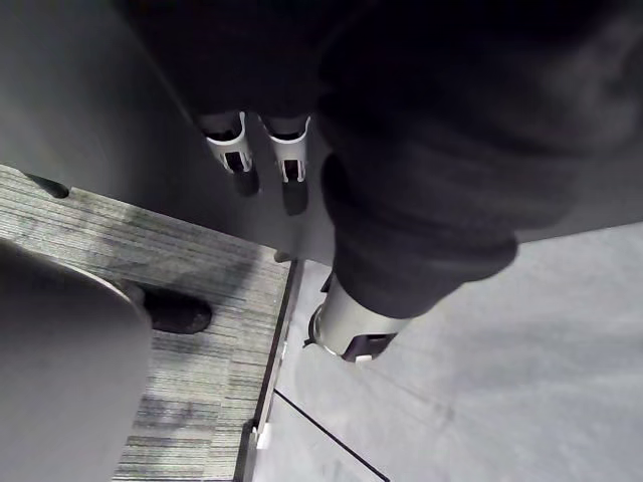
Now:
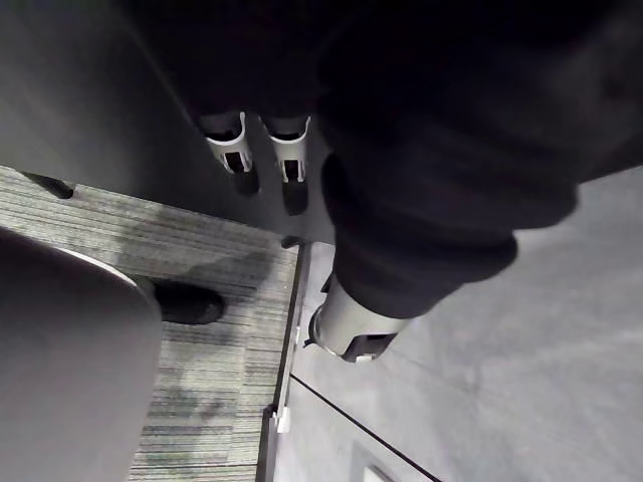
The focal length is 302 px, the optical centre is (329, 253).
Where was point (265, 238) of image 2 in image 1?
[258, 251]
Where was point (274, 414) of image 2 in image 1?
[255, 429]
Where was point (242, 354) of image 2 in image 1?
[226, 367]
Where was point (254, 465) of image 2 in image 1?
[230, 480]
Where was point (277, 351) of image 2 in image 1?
[262, 365]
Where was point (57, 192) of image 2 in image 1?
[53, 191]
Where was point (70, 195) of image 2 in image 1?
[66, 195]
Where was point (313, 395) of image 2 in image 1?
[297, 412]
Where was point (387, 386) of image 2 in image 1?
[373, 408]
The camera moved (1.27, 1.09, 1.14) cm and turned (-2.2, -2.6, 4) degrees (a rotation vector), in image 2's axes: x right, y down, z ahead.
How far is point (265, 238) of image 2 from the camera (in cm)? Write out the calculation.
Same point in image 1: (258, 251)
Lens distortion: small
Without the rotation = (258, 251) rotated by (2.2, 2.6, -4) degrees = (272, 244)
Parallax in x = 272 − 265 = 7 px, too small to triangulate
Estimated depth ≈ 61.8 cm
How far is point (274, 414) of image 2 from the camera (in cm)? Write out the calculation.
Same point in image 1: (255, 429)
Lens distortion: small
Without the rotation = (255, 429) rotated by (2.2, 2.6, -4) degrees = (282, 416)
Parallax in x = 282 − 274 = 8 px, too small to triangulate
Estimated depth ≈ 57.9 cm
